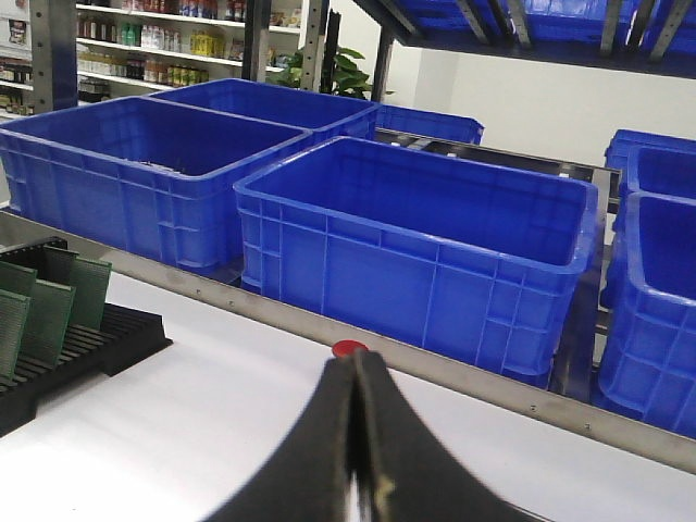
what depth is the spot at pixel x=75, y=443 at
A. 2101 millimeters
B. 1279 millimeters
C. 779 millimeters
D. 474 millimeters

D. 474 millimeters

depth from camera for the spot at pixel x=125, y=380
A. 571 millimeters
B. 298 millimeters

A. 571 millimeters

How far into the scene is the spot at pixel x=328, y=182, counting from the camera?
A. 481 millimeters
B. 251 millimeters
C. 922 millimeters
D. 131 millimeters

C. 922 millimeters

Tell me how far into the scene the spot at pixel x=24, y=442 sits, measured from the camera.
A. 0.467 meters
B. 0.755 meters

A. 0.467 meters

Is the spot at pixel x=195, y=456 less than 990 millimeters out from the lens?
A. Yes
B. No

A. Yes

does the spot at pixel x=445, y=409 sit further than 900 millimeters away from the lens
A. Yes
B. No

B. No

